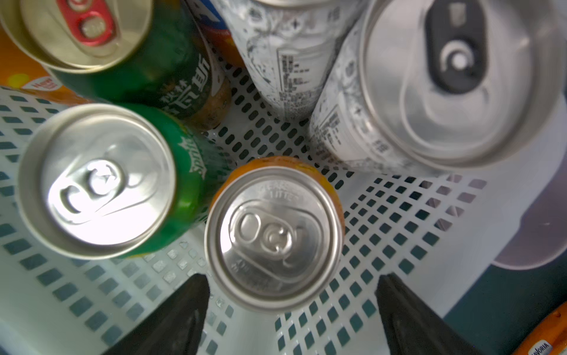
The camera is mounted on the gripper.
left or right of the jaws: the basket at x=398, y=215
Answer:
right
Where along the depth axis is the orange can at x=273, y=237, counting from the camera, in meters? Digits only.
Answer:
0.104
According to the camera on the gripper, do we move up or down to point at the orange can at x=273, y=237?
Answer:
up
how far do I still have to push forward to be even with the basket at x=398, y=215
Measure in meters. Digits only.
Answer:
0.058
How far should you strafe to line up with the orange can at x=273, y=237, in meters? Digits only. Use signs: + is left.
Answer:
+0.009
